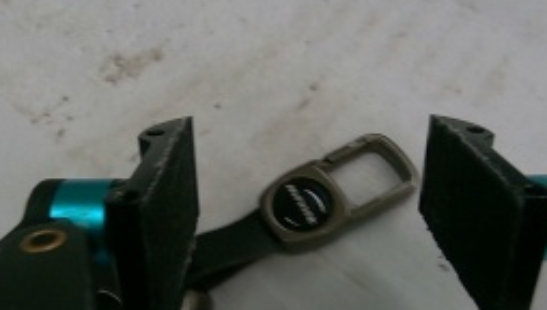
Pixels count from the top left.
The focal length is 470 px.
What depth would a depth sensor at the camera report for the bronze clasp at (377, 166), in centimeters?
13.4 cm
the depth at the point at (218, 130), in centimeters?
14.5 cm
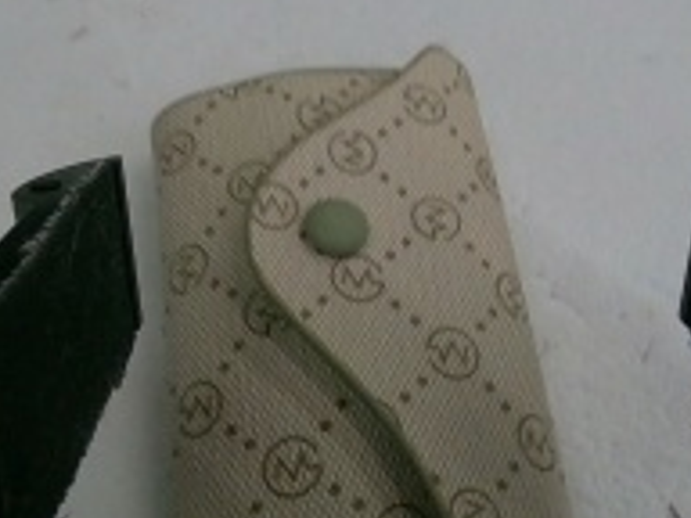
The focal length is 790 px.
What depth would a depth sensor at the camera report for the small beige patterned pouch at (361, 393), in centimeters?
11.3 cm
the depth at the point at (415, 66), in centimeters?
14.5 cm
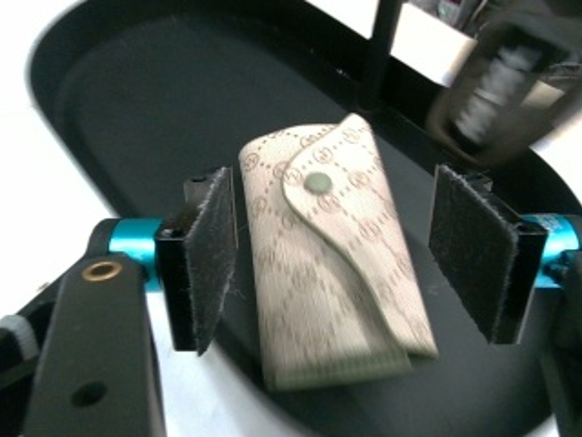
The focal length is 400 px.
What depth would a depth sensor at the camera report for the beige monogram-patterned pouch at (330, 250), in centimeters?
13.5 cm
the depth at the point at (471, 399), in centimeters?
13.8 cm
